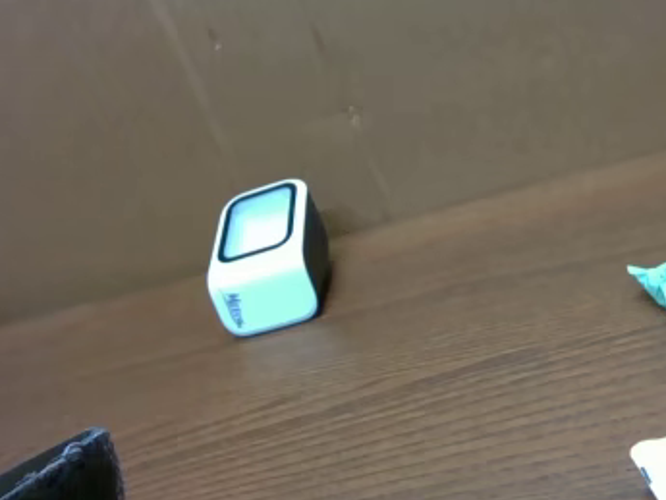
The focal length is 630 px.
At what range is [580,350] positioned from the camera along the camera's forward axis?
14.55 inches

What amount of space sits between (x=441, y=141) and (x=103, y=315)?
42.8 centimetres

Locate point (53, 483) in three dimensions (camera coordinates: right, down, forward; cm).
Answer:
(-3.5, 3.0, 8.5)

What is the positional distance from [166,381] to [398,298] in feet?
0.68

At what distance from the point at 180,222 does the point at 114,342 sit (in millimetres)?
151

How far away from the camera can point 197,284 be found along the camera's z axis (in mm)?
717

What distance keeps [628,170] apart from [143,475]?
18.37 inches

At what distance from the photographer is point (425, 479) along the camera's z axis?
336mm

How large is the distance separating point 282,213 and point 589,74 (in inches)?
12.06

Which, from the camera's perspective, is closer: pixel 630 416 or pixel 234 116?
pixel 630 416

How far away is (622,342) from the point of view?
359 mm

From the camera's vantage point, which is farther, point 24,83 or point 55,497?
point 24,83

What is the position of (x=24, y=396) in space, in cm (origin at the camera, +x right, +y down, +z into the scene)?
(-29.0, 13.9, 64.2)

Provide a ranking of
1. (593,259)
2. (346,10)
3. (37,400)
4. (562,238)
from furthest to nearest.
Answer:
(37,400) > (346,10) > (562,238) > (593,259)

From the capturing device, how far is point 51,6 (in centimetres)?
65.1

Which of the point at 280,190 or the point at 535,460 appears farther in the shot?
the point at 280,190

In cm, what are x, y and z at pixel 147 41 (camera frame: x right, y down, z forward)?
(-18.0, -20.7, 64.3)

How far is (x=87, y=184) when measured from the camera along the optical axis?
74.7 cm

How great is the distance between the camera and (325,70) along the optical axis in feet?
2.00

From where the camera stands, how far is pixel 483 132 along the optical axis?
0.60 meters

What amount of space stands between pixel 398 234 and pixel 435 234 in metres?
0.05

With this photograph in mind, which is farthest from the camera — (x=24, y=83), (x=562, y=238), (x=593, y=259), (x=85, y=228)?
(x=85, y=228)

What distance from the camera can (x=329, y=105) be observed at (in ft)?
2.05
